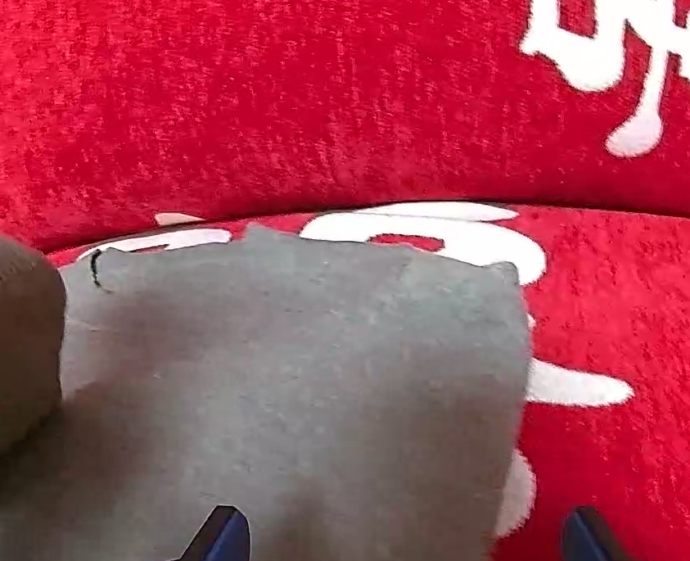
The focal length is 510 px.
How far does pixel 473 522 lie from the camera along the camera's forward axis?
0.13 metres

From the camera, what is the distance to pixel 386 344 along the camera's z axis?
202 millimetres

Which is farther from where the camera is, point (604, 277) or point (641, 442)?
point (604, 277)

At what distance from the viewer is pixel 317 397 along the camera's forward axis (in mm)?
187

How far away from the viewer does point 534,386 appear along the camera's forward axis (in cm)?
18.5

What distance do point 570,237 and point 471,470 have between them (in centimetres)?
17.2

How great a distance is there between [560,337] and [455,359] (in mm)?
55

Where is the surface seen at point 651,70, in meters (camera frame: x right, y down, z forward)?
(0.147, -0.115, 0.207)

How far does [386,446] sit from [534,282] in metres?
0.12

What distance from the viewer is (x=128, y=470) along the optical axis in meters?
0.17

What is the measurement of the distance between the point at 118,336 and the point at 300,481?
0.15 metres

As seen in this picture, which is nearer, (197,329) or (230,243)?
(197,329)

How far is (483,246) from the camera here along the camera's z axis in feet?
0.87

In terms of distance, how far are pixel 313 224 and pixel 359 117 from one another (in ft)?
0.24

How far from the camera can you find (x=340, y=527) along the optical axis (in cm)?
14.2

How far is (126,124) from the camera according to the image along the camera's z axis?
0.949 feet

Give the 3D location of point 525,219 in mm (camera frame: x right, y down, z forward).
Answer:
(104, -38, 283)

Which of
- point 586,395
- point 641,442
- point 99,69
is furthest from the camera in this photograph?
point 99,69

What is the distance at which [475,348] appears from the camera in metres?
0.19

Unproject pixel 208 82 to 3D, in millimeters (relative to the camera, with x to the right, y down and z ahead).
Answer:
(-79, -115, 266)

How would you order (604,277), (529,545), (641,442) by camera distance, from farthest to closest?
(604,277), (641,442), (529,545)

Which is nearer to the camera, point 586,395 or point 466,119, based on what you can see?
point 586,395

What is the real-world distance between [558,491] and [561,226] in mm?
175
